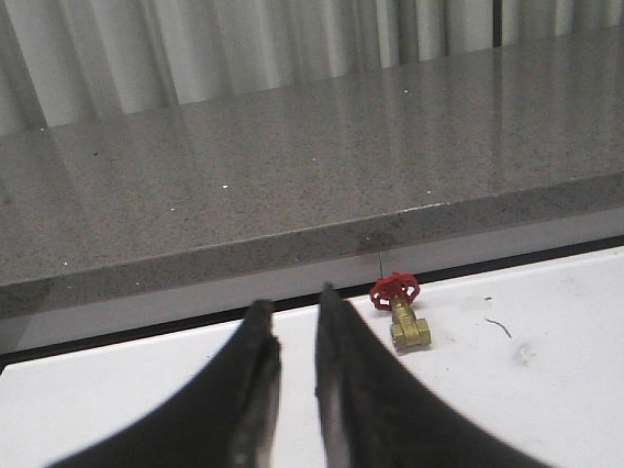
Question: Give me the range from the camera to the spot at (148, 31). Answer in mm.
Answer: Roughly 1073 millimetres

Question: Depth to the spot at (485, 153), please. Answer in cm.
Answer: Roughly 65.1 centimetres

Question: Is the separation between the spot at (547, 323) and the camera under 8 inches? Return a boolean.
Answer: False

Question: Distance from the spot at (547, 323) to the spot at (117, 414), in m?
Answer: Roughly 0.409 metres

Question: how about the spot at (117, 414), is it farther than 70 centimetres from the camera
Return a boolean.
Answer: False

